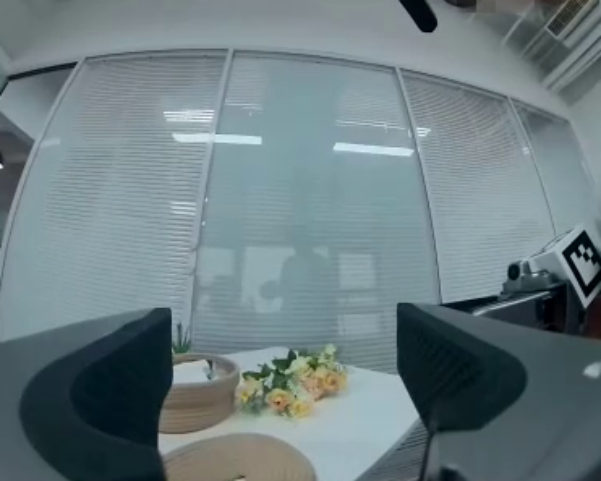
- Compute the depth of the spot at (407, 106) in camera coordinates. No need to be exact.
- That's 49 inches.
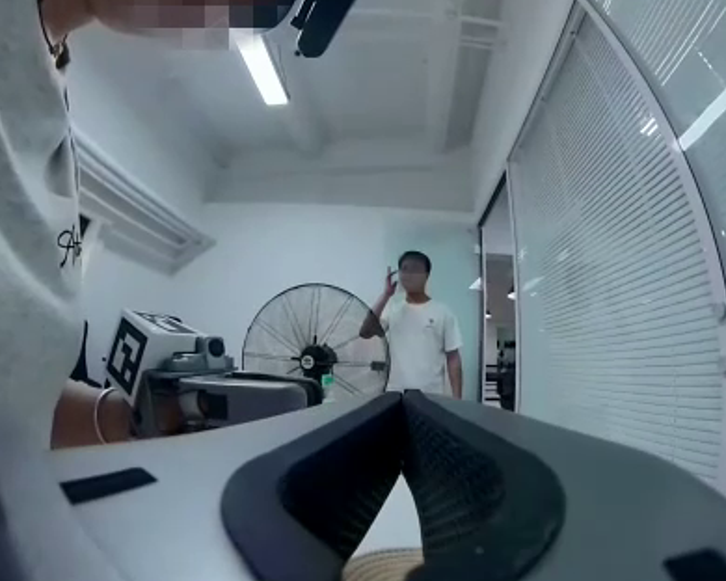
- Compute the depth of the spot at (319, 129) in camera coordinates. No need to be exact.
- That's 111 inches.
